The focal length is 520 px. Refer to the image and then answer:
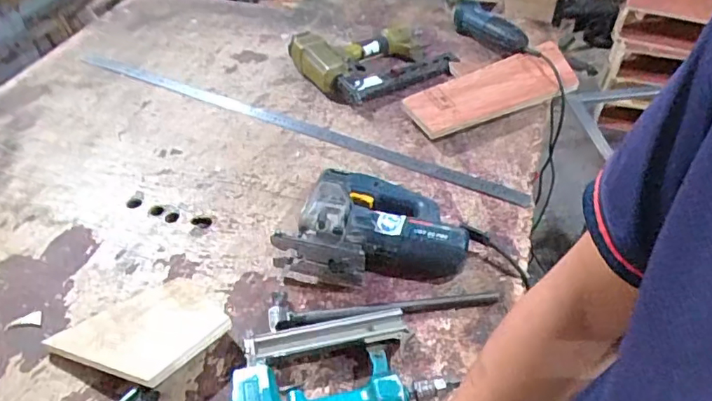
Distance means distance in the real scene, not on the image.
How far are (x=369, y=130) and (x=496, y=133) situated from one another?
222mm

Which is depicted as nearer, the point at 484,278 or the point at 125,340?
the point at 125,340

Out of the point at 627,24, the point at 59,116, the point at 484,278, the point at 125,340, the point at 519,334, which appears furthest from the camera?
the point at 627,24

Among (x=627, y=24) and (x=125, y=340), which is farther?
(x=627, y=24)

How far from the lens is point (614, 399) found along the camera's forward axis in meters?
0.275

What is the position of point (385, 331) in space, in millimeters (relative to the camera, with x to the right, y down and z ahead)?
(36, 160, 638)

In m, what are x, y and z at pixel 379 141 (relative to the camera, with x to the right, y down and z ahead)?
(0.041, -0.103, 0.916)

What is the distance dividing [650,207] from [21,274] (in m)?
0.785

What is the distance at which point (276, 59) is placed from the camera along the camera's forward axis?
3.697 feet

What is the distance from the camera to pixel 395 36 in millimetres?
1059

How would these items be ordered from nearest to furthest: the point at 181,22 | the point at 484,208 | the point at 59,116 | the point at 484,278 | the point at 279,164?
the point at 484,278
the point at 484,208
the point at 279,164
the point at 59,116
the point at 181,22

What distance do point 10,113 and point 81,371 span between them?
61.8 centimetres

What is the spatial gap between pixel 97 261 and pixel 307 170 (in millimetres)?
346

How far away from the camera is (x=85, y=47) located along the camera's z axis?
1.182 m

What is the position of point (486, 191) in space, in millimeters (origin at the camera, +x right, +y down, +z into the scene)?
(206, -14, 822)

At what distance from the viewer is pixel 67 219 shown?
0.815 m

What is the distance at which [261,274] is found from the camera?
73.5cm

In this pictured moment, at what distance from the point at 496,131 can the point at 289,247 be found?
17.29 inches

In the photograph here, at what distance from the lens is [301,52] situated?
1047 mm

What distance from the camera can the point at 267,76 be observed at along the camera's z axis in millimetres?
1096

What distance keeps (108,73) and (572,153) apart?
152.6cm

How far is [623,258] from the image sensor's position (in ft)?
1.065

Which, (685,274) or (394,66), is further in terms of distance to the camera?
(394,66)
